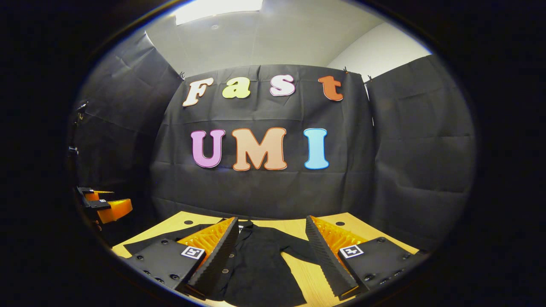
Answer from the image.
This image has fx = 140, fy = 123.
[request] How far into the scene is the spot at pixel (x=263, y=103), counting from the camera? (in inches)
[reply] 35.7 in, roughly.
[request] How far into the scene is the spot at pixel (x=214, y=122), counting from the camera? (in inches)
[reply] 36.0 in, roughly.
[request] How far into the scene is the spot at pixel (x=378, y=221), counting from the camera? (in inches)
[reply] 31.1 in, roughly.
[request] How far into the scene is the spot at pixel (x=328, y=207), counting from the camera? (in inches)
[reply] 34.1 in, roughly.
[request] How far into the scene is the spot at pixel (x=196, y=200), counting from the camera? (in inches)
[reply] 35.8 in, roughly.
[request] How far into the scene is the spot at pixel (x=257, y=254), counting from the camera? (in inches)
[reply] 17.0 in, roughly.
